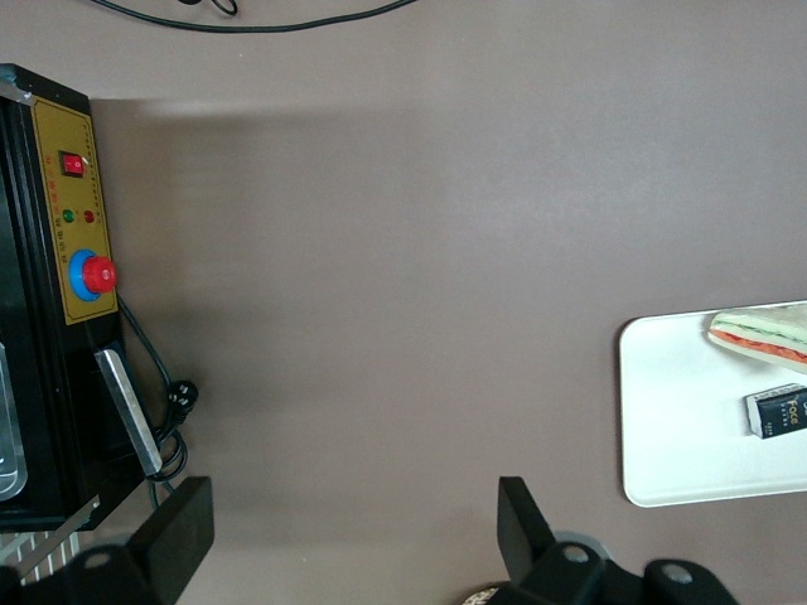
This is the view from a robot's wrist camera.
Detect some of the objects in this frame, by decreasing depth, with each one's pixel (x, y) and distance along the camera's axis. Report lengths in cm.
white rectangular tray: [687, 437], 61.9 cm
small black box: [782, 410], 58.8 cm
black power cord: [182, 396], 56.5 cm
sandwich: [771, 334], 53.2 cm
metal wire rack: [34, 556], 40.8 cm

